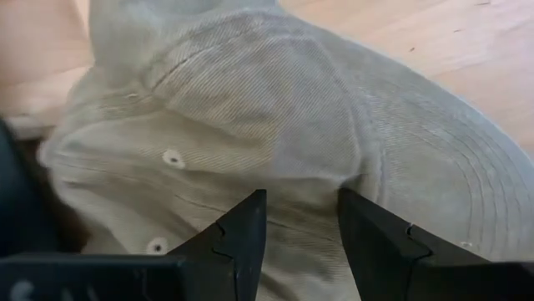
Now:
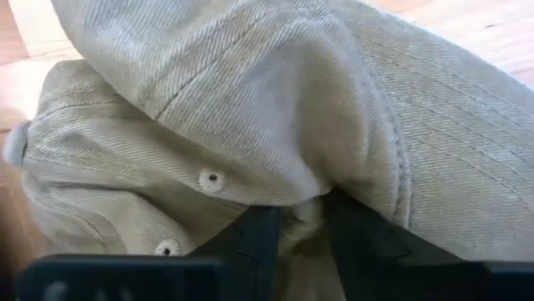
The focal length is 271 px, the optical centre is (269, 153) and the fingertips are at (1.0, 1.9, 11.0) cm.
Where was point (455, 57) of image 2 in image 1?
[396, 68]
